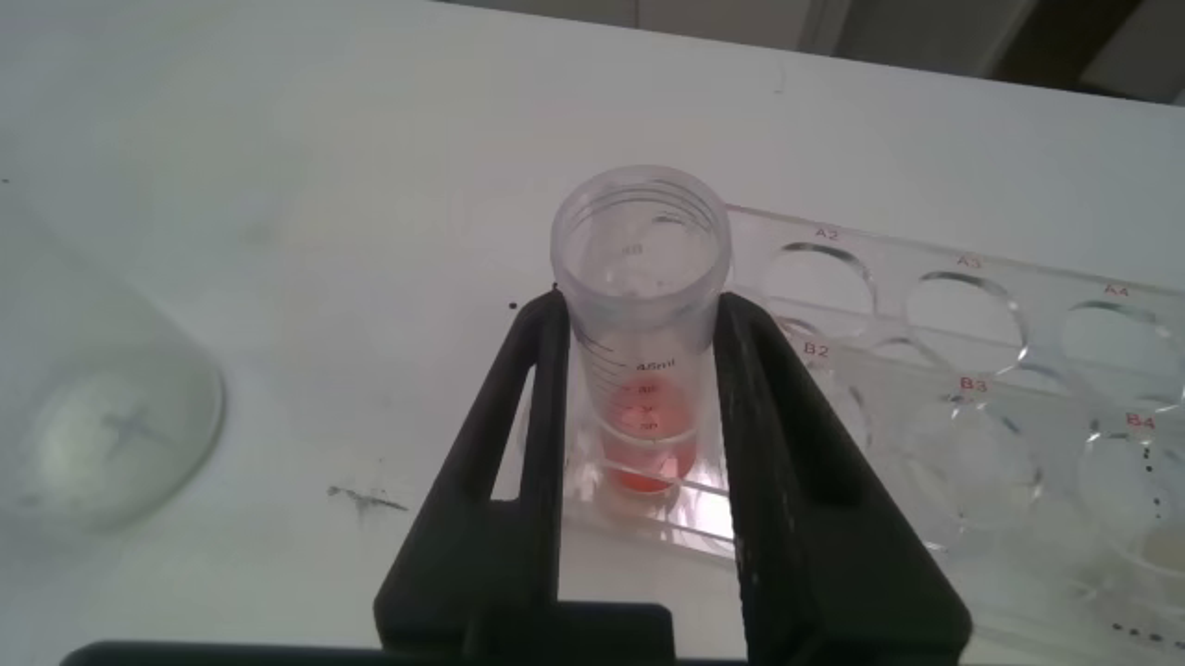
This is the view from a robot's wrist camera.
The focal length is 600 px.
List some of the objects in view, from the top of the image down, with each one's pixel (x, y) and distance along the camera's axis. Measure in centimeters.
clear plastic beaker: [641, 254]; 13.0 cm
clear plastic beaker: [106, 406]; 21.8 cm

